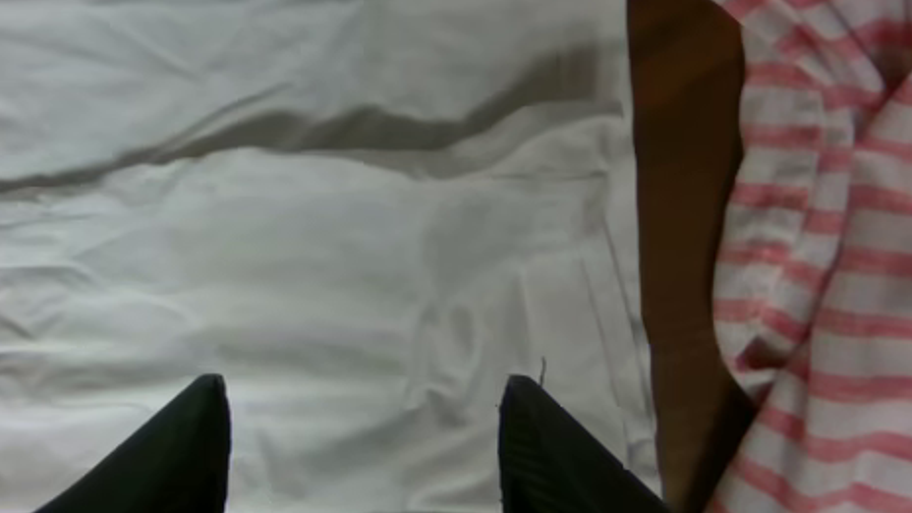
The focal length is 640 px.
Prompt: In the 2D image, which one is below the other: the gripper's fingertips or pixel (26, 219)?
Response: The gripper's fingertips

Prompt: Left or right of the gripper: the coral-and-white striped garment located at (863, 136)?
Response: Right

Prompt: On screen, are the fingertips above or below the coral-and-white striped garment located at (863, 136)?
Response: Below

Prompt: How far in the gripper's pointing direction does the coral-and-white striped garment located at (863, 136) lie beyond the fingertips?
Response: 0.129 meters

